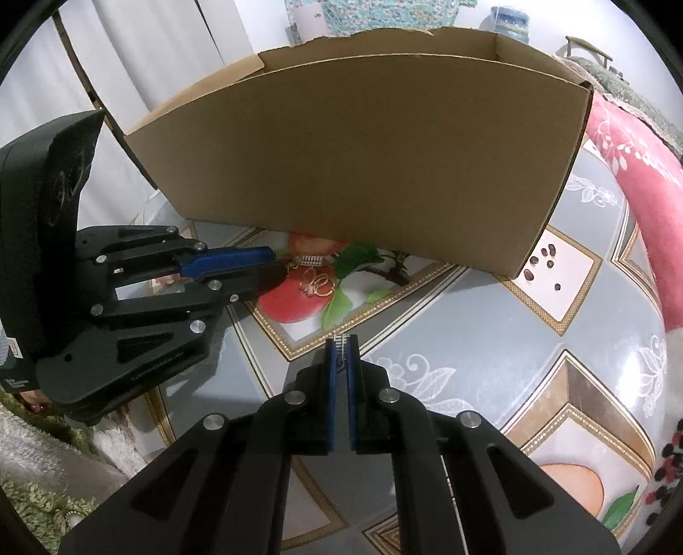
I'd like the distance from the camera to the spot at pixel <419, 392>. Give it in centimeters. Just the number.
11.1

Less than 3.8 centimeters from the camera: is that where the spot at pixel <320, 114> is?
no

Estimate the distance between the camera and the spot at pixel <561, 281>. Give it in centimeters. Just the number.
11.5

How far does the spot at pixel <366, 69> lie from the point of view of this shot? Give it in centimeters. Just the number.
6.4

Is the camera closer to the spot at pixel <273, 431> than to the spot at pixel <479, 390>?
yes

